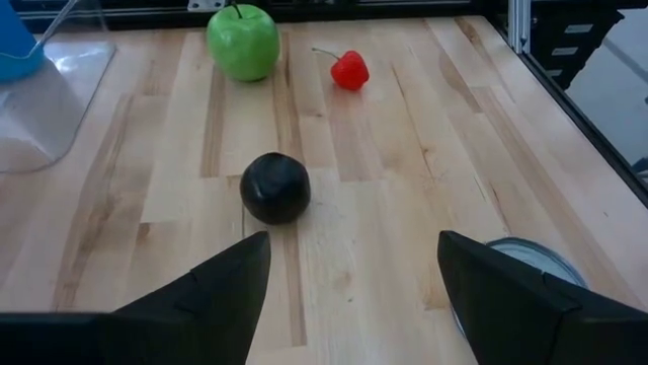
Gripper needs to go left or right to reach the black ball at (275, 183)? Left.
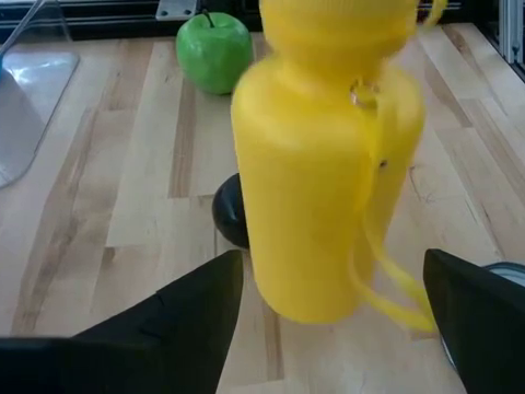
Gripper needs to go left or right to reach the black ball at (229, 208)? Left.
